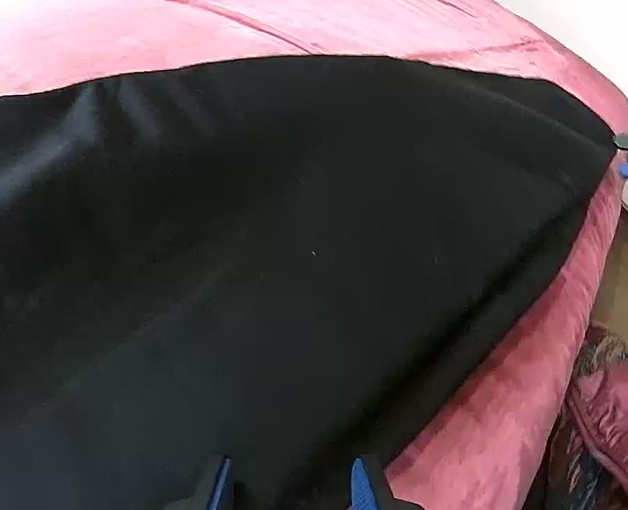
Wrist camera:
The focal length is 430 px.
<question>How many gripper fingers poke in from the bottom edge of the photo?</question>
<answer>Two fingers</answer>
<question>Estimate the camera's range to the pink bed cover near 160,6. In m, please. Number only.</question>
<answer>0.355</answer>
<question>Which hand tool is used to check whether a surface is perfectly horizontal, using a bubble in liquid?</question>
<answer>A spirit level is used to check whether a surface is horizontal.</answer>
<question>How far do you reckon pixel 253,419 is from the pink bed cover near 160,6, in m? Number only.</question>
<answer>0.404</answer>
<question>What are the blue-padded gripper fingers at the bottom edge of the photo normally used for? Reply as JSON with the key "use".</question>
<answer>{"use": "grasping and holding objects"}</answer>
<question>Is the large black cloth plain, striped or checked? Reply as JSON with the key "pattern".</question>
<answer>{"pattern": "plain"}</answer>
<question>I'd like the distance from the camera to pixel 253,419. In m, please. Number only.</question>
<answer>0.121</answer>
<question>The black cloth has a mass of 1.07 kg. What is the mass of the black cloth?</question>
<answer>The black cloth has a mass of 1.07 kg.</answer>
